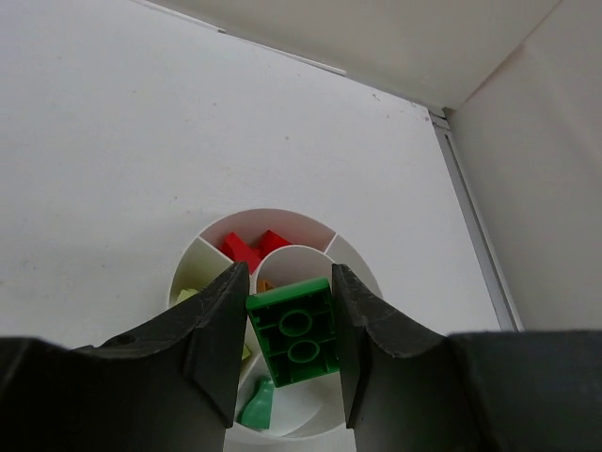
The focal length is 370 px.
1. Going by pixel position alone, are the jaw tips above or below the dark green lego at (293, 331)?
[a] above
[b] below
a
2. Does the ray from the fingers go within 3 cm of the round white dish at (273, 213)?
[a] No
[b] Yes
a
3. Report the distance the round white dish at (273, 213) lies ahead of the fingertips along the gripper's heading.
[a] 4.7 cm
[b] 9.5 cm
b
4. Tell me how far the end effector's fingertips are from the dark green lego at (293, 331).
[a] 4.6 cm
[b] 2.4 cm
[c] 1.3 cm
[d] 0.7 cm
b
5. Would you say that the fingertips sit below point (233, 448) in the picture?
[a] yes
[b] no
b
